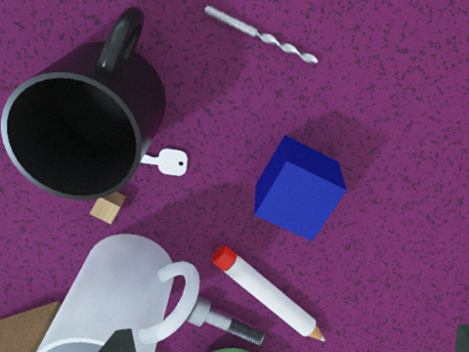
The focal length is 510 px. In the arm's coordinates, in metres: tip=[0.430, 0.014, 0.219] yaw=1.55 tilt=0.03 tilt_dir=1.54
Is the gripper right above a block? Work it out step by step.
Block: pixel (299, 189)
Going straight down, the gripper lands at: (276, 60)
Gap right in the image: about 0.013 m
Gap up in the image: about -0.076 m
Image right, in the arm's axes = (cos(yaw), sin(yaw)) = (cos(1.55), sin(1.55)) = (0.021, 1.000)
Image up, in the arm's axes = (-sin(yaw), cos(yaw)) = (-1.000, 0.021)
Move = gap right * image right + gap up * image up = 0.013 * (0.021, 1.000) + (-0.076) * (-1.000, 0.021) = (0.076, 0.011) m
Goal = tip + move = (0.430, 0.014) + (0.076, 0.011) = (0.506, 0.025) m
Distance to move = sqrt(0.076^2 + 0.011^2) = 0.077 m
Lined up (within 0.02 m)? 0.077 >= 0.02, so no
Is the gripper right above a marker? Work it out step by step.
Marker: pixel (266, 292)
Going straight down, the gripper lands at: (276, 60)
Gap right in the image: about -0.014 m
Gap up in the image: about -0.186 m
Image right, in the arm's axes = (cos(yaw), sin(yaw)) = (cos(1.55), sin(1.55)) = (0.021, 1.000)
Image up, in the arm's axes = (-sin(yaw), cos(yaw)) = (-1.000, 0.021)
Move = gap right * image right + gap up * image up = -0.014 * (0.021, 1.000) + (-0.186) * (-1.000, 0.021) = (0.186, -0.018) m
Goal = tip + move = (0.430, 0.014) + (0.186, -0.018) = (0.616, -0.004) m
Distance to move = sqrt(0.186^2 + (-0.018)^2) = 0.187 m
Lined up (within 0.02 m)? 0.187 >= 0.02, so no
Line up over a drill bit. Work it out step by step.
Drill bit: pixel (255, 32)
Going straight down, the gripper lands at: (276, 60)
Gap right in the image: about -0.013 m
Gap up in the image: about 0.020 m
Image right, in the arm's axes = (cos(yaw), sin(yaw)) = (cos(1.55), sin(1.55)) = (0.021, 1.000)
Image up, in the arm's axes = (-sin(yaw), cos(yaw)) = (-1.000, 0.021)
Move = gap right * image right + gap up * image up = -0.013 * (0.021, 1.000) + 0.020 * (-1.000, 0.021) = (-0.020, -0.013) m
Goal = tip + move = (0.430, 0.014) + (-0.020, -0.013) = (0.410, 0.001) m
Distance to move = sqrt((-0.020)^2 + (-0.013)^2) = 0.024 m
Lined up to begin with (within 0.02 m)? 0.024 >= 0.02, so no
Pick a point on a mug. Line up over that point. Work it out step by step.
Mug: pixel (83, 120)
Going straight down, the gripper lands at: (276, 60)
Gap right in the image: about -0.137 m
Gap up in the image: about -0.038 m
Image right, in the arm's axes = (cos(yaw), sin(yaw)) = (cos(1.55), sin(1.55)) = (0.021, 1.000)
Image up, in the arm's axes = (-sin(yaw), cos(yaw)) = (-1.000, 0.021)
Move = gap right * image right + gap up * image up = -0.137 * (0.021, 1.000) + (-0.038) * (-1.000, 0.021) = (0.035, -0.138) m
Goal = tip + move = (0.430, 0.014) + (0.035, -0.138) = (0.465, -0.124) m
Distance to move = sqrt(0.035^2 + (-0.138)^2) = 0.142 m
Lined up to begin with (within 0.02 m)? 0.142 >= 0.02, so no
